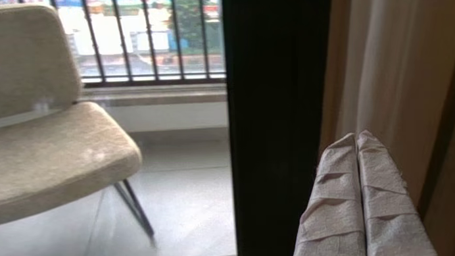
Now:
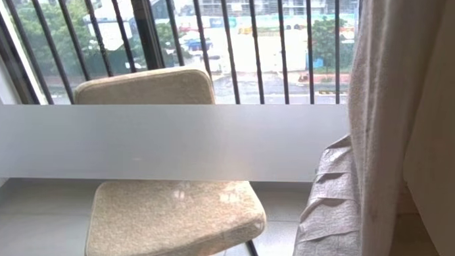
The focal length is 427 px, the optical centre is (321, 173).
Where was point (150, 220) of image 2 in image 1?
[5, 168]
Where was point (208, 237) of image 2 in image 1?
[78, 177]
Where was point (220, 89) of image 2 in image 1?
[74, 36]
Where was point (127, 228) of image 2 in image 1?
out of view
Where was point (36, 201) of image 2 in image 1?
out of view
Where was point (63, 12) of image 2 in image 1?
out of view
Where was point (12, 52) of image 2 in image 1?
out of view
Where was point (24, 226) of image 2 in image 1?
out of view
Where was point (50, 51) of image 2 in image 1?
out of view
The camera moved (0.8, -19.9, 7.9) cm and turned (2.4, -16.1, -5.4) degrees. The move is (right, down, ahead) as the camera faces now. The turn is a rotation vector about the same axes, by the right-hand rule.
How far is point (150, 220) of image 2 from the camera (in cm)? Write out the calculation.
In image 1: (5, 168)
Lens distortion: small
Without the rotation = (5, 168) rotated by (-2.4, 16.1, 5.4) degrees = (163, 165)
Shift in y = 165 - 220 = -55 px
Pixels from centre = 165 - 173 = -8 px
Depth = (focal length × move down - pixels from centre × move ahead) / shift = (427 × (-19.9) - (-8) × 7.9) / (-55) = (-8497.3 - (-63.2)) / (-55) = -8434.1 / (-55) = 153.3 cm
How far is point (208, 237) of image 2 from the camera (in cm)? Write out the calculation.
In image 1: (78, 177)
Lens distortion: small
Without the rotation = (78, 177) rotated by (-2.4, 16.1, 5.4) degrees = (218, 178)
Shift in y = 178 - 237 = -59 px
Pixels from centre = 178 - 173 = 5 px
Depth = (focal length × move down - pixels from centre × move ahead) / shift = (427 × (-19.9) - 5 × 7.9) / (-59) = (-8497.3 - 39.5) / (-59) = -8536.8 / (-59) = 144.7 cm
